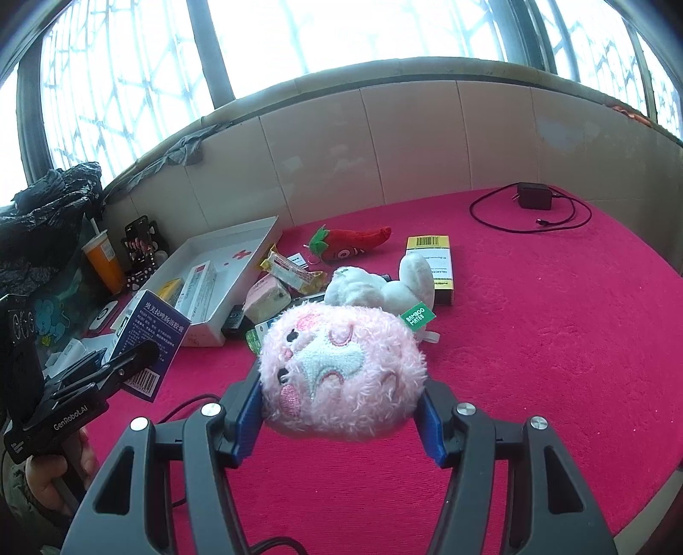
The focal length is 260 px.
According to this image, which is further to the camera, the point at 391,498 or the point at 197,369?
the point at 197,369

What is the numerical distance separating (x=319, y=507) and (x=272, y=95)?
0.615m

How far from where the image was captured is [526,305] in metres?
0.223

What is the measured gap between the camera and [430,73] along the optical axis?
0.381 m

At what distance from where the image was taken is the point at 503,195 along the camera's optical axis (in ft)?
1.442

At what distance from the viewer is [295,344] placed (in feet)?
0.316

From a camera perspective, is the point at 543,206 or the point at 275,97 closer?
the point at 543,206

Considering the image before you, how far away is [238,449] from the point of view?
6.5 centimetres

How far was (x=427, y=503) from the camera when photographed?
0.393 feet

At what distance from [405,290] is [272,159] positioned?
1.337 ft

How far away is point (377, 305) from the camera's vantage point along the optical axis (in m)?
0.195

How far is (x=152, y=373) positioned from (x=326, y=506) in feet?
0.536

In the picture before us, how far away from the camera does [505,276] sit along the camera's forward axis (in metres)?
0.266

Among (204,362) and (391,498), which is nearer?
(391,498)

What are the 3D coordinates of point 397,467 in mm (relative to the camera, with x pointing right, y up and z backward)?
(41, -122, -148)

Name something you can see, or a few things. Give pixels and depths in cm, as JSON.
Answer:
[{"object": "white plush animal", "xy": [380, 290], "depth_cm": 20.0}, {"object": "red plush chilli", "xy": [354, 243], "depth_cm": 36.2}]

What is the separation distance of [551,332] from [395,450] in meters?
0.180

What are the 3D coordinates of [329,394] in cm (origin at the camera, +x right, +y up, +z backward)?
(-0.3, -3.5, -8.2)
